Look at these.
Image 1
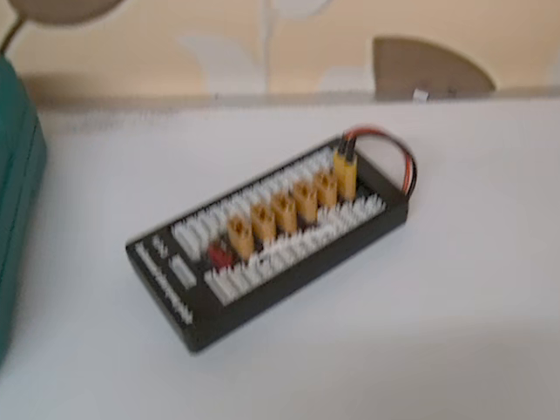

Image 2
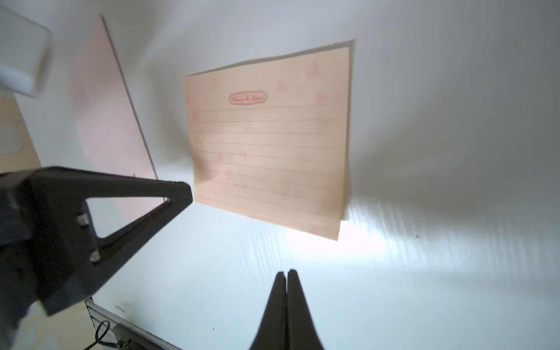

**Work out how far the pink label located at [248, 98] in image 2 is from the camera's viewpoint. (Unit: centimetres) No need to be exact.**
14 cm.

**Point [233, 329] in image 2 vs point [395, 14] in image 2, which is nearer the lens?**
Point [395, 14] in image 2.

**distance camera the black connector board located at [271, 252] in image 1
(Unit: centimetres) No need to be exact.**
30 cm.

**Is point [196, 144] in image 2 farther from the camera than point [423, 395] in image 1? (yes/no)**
No.

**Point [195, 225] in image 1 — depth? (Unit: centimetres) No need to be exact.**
31 cm.

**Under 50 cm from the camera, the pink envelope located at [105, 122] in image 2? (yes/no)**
Yes.

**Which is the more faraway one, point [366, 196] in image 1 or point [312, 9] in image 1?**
Point [312, 9] in image 1.

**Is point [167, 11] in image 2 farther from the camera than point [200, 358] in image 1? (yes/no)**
No.

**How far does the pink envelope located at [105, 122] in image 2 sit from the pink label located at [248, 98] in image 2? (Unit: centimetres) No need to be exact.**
22 cm.

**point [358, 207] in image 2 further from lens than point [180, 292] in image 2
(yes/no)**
No.

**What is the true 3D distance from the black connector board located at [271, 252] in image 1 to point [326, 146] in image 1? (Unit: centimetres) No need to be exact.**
8 cm.

